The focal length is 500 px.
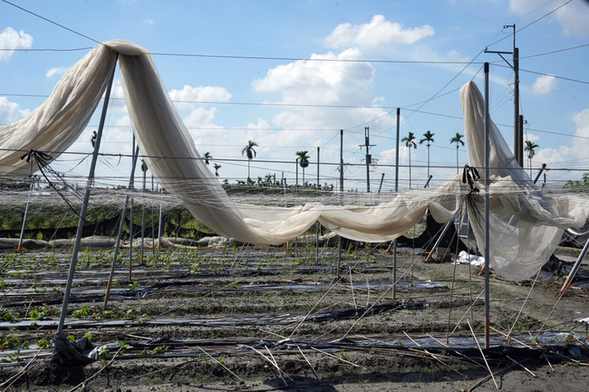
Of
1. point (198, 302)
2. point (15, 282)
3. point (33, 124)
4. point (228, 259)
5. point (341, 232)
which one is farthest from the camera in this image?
point (228, 259)

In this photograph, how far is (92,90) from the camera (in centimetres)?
545

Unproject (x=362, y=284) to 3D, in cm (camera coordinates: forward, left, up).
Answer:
(1123, -155, -201)

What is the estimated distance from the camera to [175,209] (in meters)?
15.5

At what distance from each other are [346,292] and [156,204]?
4.23 m

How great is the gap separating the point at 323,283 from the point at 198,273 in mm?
3256

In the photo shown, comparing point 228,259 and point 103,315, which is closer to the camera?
point 103,315

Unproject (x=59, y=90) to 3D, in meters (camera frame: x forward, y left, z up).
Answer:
(5.32, 2.52, 1.13)

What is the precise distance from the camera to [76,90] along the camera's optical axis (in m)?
5.29

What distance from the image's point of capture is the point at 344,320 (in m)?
7.76

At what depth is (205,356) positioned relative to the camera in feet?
19.0

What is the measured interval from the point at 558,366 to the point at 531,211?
1.89 metres

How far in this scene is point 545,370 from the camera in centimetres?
565

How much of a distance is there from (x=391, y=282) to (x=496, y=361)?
5752mm

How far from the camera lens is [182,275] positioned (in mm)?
12102

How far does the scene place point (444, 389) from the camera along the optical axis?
5098mm

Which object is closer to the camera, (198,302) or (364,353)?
(364,353)

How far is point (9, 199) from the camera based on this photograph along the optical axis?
751 centimetres

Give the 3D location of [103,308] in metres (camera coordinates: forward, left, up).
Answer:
(8.38, 3.23, -1.90)

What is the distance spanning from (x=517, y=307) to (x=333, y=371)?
484cm

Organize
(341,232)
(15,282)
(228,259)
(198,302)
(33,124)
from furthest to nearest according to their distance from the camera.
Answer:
(228,259) > (15,282) > (198,302) > (341,232) > (33,124)

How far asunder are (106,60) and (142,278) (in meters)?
7.30

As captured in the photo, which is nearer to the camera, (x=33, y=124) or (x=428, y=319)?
(x=33, y=124)
